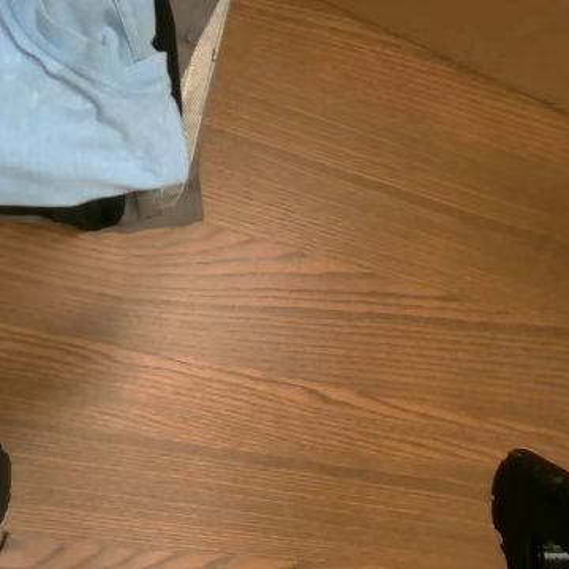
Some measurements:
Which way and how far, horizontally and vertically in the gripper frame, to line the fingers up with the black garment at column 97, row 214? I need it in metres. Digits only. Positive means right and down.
[-0.117, 0.047]
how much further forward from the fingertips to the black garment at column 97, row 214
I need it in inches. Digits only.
11.5
